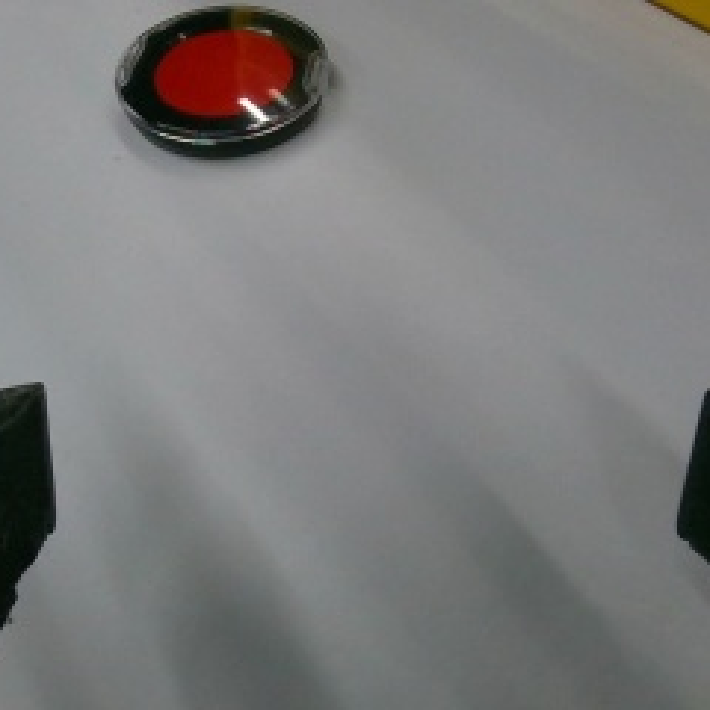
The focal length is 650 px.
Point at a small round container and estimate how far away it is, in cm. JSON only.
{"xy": [226, 69], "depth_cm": 18.5}
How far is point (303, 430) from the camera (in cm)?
13.2
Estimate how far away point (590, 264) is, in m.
0.152
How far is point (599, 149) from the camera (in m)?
0.173
